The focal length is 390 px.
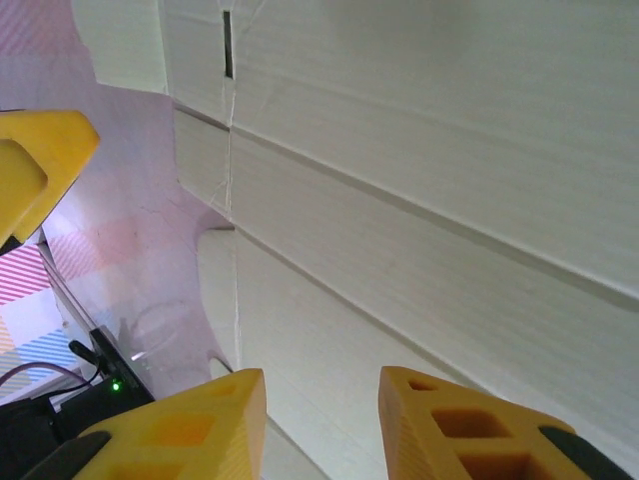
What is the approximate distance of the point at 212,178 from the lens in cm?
16.7

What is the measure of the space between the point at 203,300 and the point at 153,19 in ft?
0.45

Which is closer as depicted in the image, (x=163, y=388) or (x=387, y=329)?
(x=387, y=329)

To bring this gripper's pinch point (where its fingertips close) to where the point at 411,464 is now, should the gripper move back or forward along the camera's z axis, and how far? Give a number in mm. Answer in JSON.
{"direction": "back", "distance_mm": 28}

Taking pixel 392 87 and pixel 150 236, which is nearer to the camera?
pixel 392 87

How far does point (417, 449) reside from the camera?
0.198 ft

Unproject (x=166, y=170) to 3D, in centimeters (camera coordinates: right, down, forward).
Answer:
(-7.5, -3.6, 19.7)

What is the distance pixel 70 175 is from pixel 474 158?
161 mm

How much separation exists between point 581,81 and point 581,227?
2.7 centimetres

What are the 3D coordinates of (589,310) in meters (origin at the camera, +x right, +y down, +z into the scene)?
(0.056, 0.014, 0.079)

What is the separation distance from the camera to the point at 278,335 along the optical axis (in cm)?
17.1

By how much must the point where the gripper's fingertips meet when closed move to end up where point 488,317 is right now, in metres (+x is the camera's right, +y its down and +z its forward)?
(0.041, -0.016, 0.003)

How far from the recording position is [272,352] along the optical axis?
180 mm

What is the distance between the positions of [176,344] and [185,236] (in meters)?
0.11

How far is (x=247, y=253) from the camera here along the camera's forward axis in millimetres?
166

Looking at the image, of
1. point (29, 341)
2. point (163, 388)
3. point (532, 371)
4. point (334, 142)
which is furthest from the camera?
point (29, 341)

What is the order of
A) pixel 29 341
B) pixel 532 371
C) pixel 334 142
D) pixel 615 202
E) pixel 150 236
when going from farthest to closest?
1. pixel 29 341
2. pixel 150 236
3. pixel 334 142
4. pixel 532 371
5. pixel 615 202

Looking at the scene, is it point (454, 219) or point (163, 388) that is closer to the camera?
point (454, 219)

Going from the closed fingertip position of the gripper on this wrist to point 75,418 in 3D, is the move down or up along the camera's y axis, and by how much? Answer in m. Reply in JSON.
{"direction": "down", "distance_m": 0.139}

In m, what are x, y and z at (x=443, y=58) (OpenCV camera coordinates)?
(0.028, -0.039, 0.084)

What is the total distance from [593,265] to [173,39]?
160mm

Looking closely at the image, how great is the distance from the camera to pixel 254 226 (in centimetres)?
15.5

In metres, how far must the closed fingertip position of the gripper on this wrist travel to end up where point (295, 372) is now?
0.08

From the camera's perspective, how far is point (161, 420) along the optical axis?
2.77 inches

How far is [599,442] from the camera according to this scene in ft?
0.28

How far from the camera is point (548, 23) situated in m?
0.07

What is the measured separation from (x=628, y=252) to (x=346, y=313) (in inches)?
3.17
